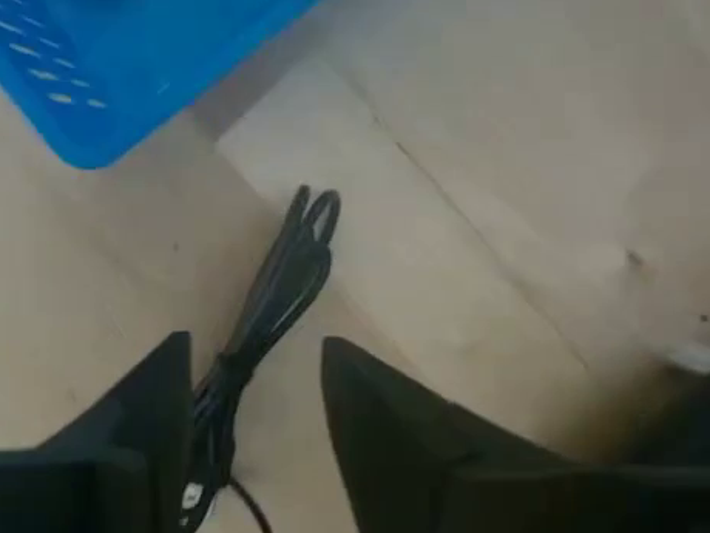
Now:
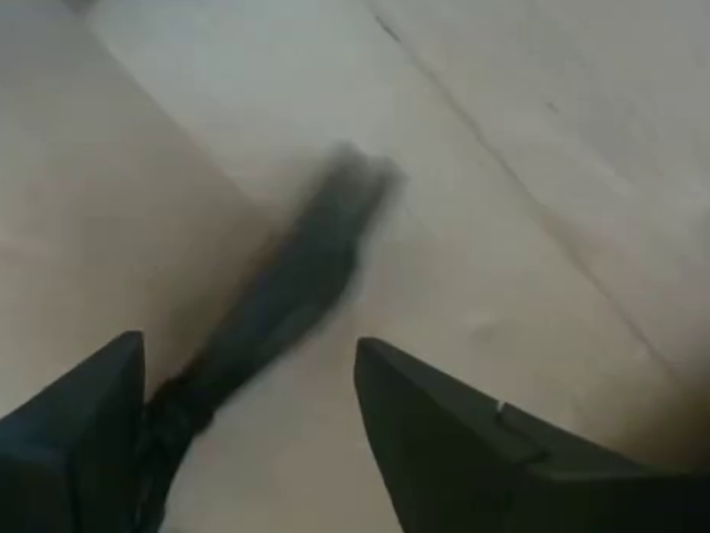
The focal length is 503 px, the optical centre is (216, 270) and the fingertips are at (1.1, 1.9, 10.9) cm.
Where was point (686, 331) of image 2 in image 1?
[607, 353]
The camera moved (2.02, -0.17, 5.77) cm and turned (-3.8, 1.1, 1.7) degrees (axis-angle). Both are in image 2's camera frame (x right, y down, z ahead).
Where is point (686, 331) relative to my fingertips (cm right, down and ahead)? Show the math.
Match in image 1: (607, 353)
Lens distortion: small
Without the rotation = (607, 353) rotated by (3.8, -1.1, -1.7) degrees = (591, 307)
Parallax in x = 591 - 686 = -95 px
Pixels from centre = 591 - 216 = 375 px
Depth = (focal length * move right - pixels from centre * move ahead) / parallax = (503 * 2.02 - 375 * 5.77) / (-95) = (1016.06 - 2163.75) / (-95) = -1147.69 / (-95) = 12.1 cm
Right of the camera = (x - centre x) * depth / focal length = (686 - 216) * 12.1 / 503 = 11.3 cm
Down from the camera = (y - centre y) * depth / focal length = (331 - 270) * 12.1 / 503 = 1.5 cm
Offset = (right, down, depth) - fingertips = (11.3, 1.5, 12.1) - (1.1, 1.9, 10.9) = (10.2, -0.4, 1.2) cm
Between the fingers? no
